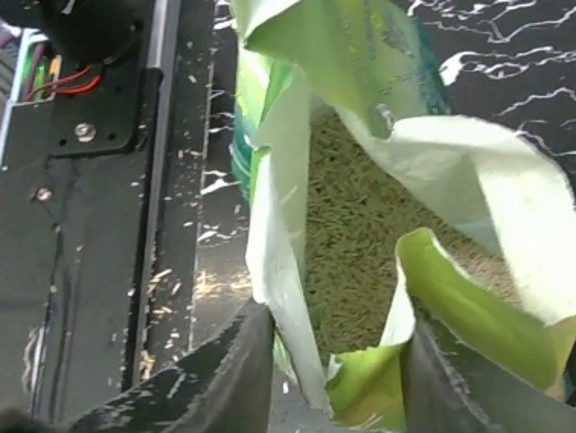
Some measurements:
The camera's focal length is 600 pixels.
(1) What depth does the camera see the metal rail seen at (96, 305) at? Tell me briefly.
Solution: 0.412m.
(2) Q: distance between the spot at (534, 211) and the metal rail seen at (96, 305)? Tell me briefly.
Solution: About 0.342m.
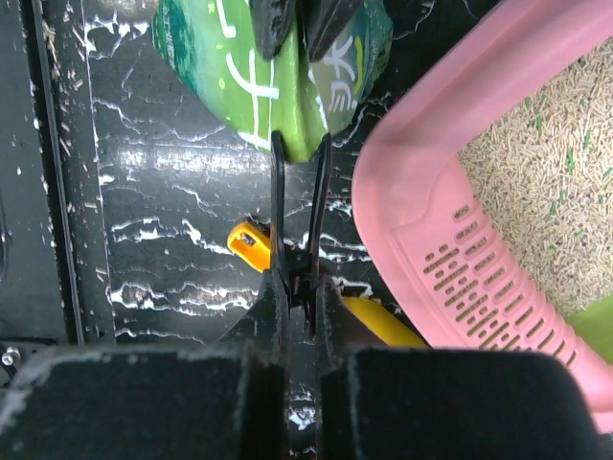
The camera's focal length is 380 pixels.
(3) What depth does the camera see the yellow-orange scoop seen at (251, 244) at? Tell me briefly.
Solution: 0.293m.
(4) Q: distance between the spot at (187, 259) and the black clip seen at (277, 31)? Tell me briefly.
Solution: About 0.255m.
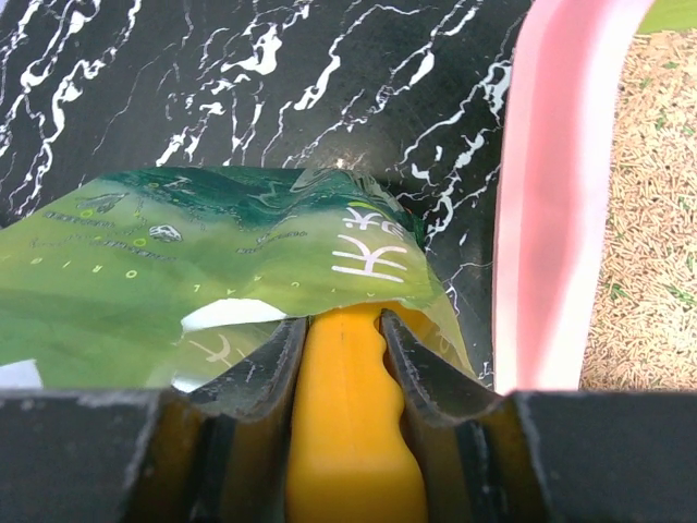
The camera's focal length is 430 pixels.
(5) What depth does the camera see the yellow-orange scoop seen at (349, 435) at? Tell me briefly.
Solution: 0.079m.
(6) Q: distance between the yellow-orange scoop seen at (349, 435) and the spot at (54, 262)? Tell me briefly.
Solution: About 0.151m.
